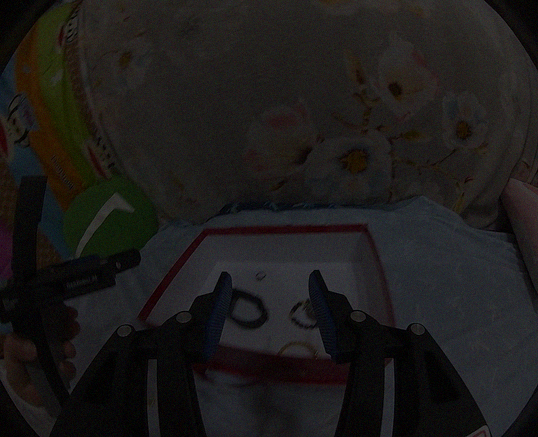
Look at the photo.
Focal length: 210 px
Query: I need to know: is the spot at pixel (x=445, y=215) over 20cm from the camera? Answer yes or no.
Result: Yes.
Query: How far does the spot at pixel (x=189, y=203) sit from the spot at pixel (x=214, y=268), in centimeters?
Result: 25.1cm.
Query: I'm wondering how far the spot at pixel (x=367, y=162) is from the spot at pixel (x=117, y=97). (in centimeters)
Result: 70.0cm.
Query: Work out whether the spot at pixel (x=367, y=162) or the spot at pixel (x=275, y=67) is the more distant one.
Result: The spot at pixel (x=367, y=162).
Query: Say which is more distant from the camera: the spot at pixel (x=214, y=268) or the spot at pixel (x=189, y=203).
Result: The spot at pixel (x=189, y=203).
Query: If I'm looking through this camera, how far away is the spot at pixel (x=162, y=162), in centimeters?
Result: 51.6cm.
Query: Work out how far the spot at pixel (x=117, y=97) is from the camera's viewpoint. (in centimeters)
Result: 39.0cm.
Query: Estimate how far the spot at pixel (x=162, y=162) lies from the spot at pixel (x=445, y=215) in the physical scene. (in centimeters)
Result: 77.4cm.
